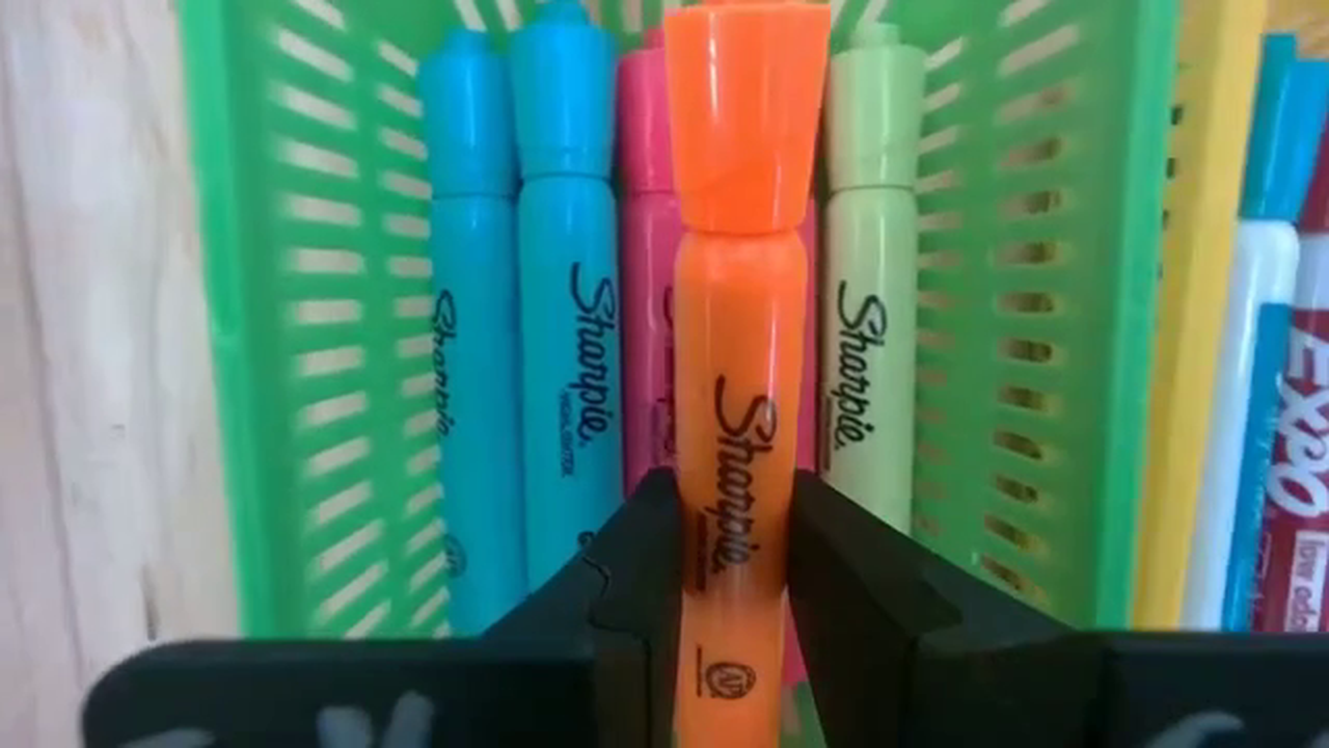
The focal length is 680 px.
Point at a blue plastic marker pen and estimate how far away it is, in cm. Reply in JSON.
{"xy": [464, 73], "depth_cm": 11.1}
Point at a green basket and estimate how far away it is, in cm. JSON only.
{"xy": [1049, 86], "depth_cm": 9.0}
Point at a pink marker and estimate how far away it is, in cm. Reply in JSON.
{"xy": [648, 217], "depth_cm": 10.9}
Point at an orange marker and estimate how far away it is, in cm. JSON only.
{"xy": [744, 48], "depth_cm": 7.2}
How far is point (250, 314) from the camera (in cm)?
8.4
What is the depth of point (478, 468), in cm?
12.2
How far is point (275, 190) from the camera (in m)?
0.09
